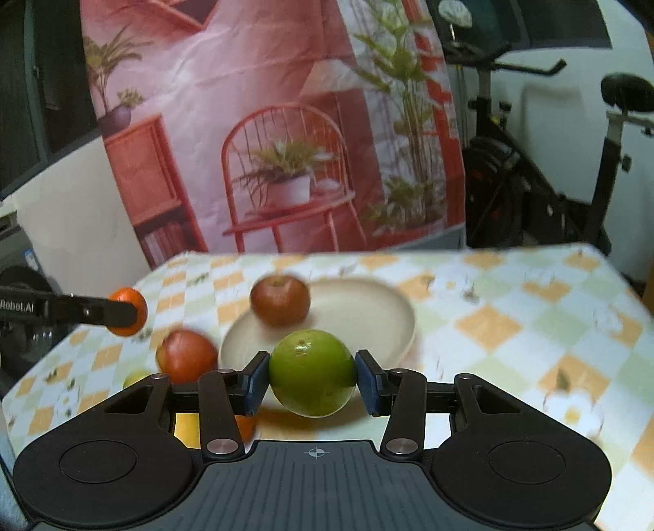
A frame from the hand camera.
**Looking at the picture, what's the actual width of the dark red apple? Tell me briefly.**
Around 6.6 centimetres, I'd say.

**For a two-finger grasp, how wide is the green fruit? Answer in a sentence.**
I'd say 3.7 centimetres.

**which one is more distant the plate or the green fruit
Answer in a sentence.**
My answer is the plate.

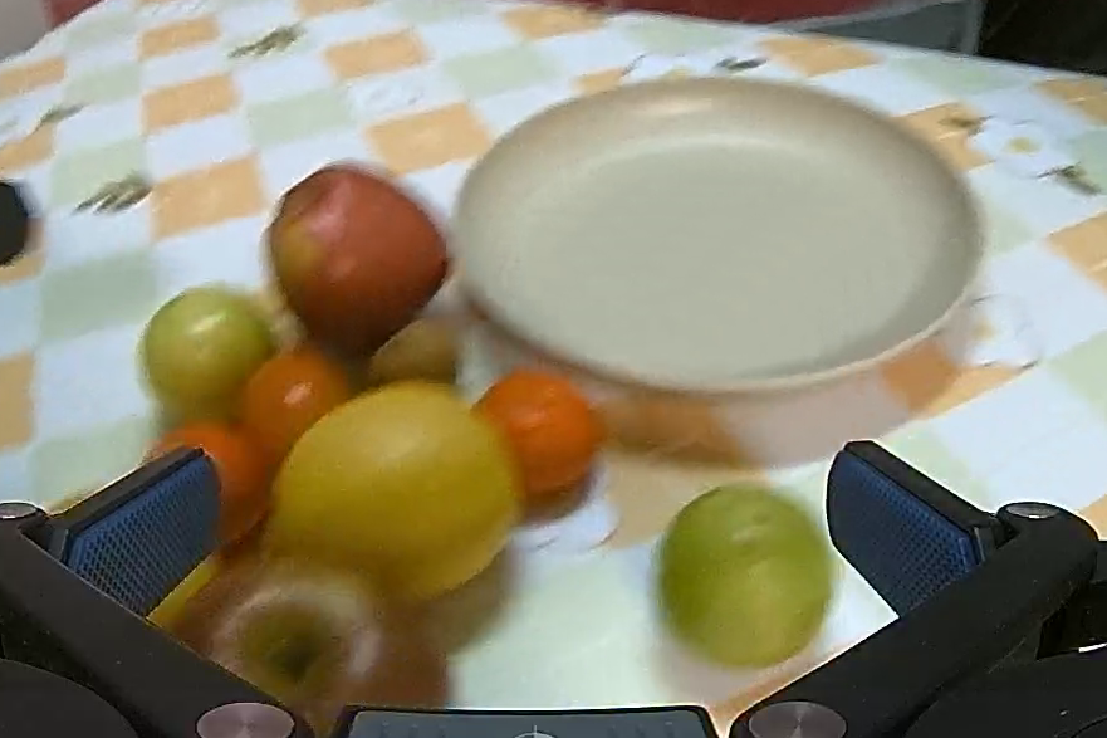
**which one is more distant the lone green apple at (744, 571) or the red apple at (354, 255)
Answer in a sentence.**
My answer is the red apple.

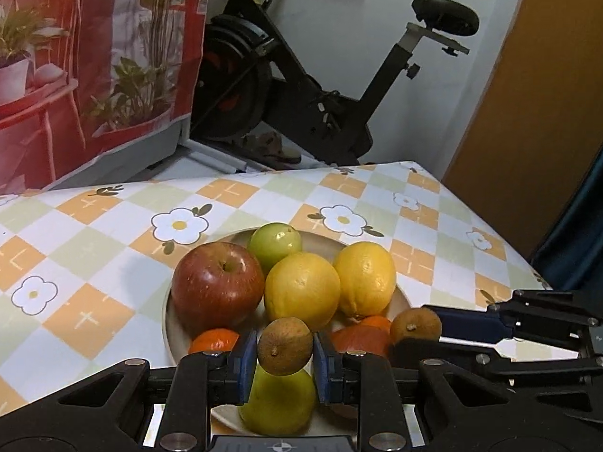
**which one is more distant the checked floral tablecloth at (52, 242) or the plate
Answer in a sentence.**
My answer is the checked floral tablecloth.

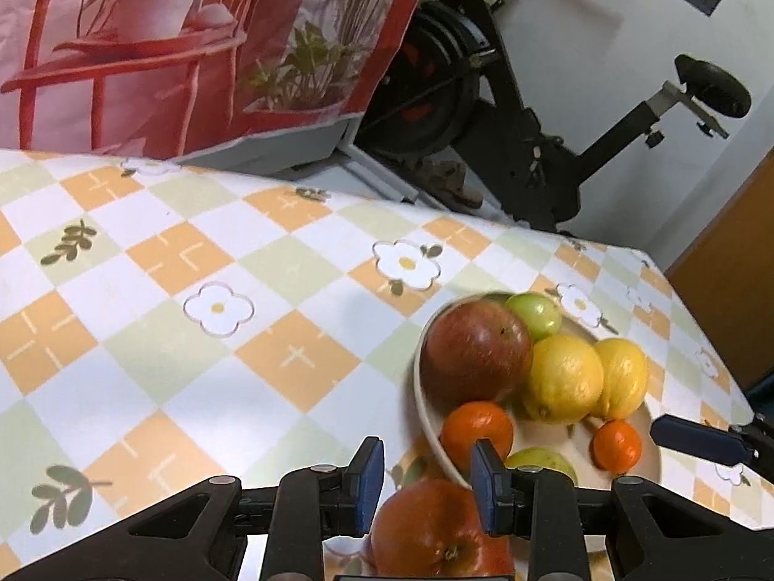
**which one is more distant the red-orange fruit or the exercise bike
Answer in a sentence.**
My answer is the exercise bike.

